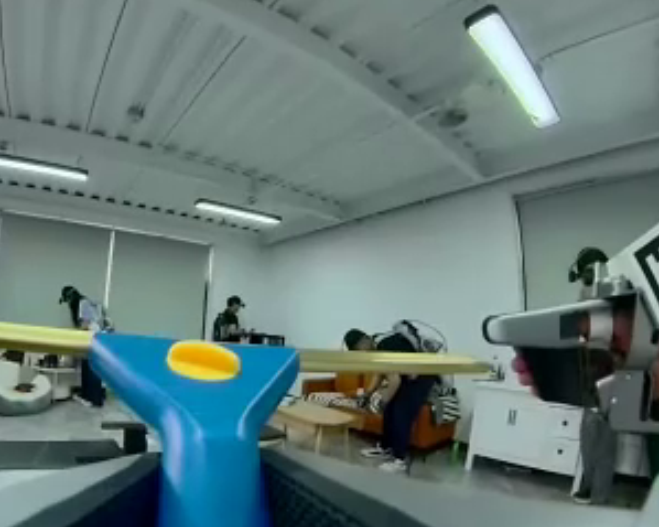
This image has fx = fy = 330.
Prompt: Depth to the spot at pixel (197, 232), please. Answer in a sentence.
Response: The spot at pixel (197, 232) appears at a camera distance of 17.2 ft.

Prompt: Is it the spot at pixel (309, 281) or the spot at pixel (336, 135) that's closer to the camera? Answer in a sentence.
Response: Of the two, the spot at pixel (309, 281) and the spot at pixel (336, 135), the one nearest the camera is the spot at pixel (336, 135).

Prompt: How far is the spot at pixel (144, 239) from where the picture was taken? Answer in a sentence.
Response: The spot at pixel (144, 239) lies at roughly 15.3 ft from the camera.

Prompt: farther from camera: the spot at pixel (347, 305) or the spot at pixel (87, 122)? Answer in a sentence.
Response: Between the spot at pixel (347, 305) and the spot at pixel (87, 122), the one lying at greater depth is the spot at pixel (347, 305).

